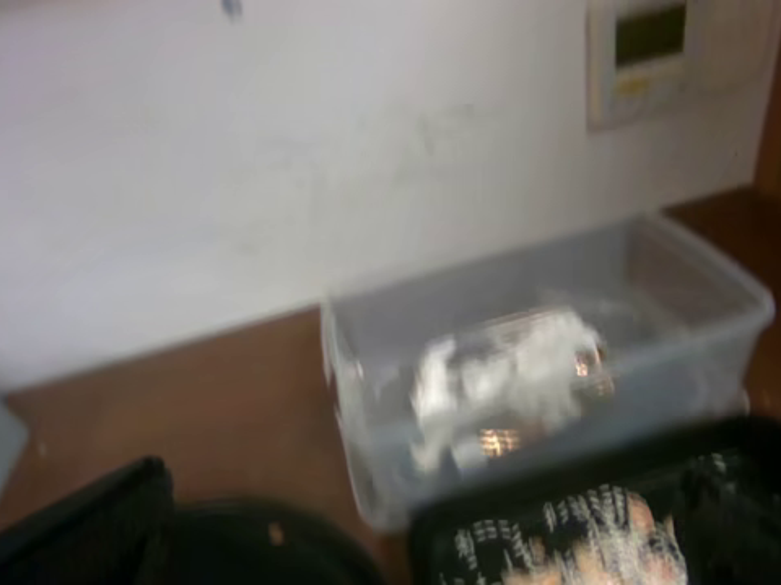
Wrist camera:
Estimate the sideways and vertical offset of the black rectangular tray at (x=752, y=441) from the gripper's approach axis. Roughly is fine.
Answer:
right 24 cm, down 18 cm
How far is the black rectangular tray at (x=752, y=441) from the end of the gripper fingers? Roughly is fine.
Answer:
38 cm
